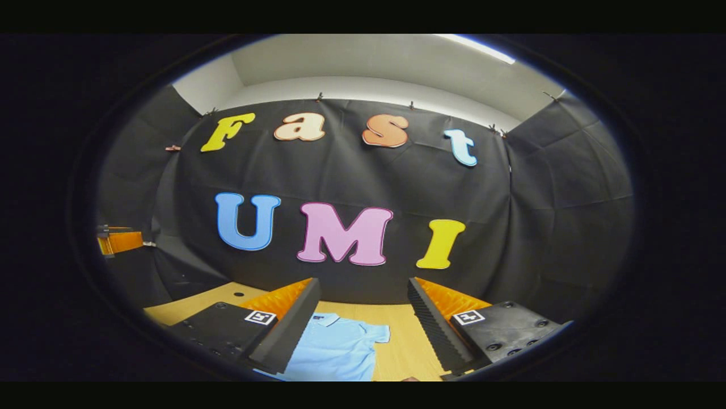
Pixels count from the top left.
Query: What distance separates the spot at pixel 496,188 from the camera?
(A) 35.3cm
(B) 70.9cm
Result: B
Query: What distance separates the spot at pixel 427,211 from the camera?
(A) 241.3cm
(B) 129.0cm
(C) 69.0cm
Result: C
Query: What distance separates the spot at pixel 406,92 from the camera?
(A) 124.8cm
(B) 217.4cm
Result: A
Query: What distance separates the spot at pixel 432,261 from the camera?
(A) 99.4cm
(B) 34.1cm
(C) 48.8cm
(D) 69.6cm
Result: D
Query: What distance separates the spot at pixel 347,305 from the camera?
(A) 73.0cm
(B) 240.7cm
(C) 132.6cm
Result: A
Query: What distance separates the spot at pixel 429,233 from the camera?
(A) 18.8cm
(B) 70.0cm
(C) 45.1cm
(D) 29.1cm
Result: B
